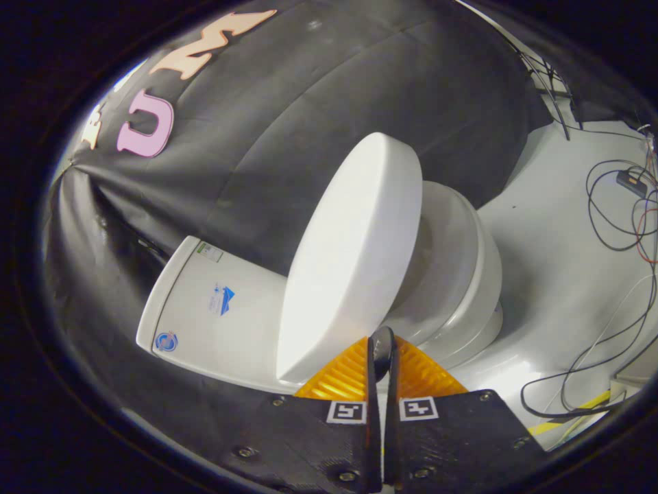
- true distance pixel x=217, y=229 to the black cloth wall at x=317, y=102: 62 cm
- shallower of pixel x=189, y=265 and pixel x=266, y=191: Pixel x=189, y=265
- distance from camera to the white floor at x=550, y=226: 36 cm
- depth to the black cloth wall at x=317, y=102: 48 cm
- distance from camera to the cistern at x=214, y=309: 43 cm
- closer one (pixel x=217, y=229, pixel x=550, y=333): Pixel x=550, y=333
- closer one (pixel x=567, y=302, pixel x=311, y=132): Pixel x=567, y=302
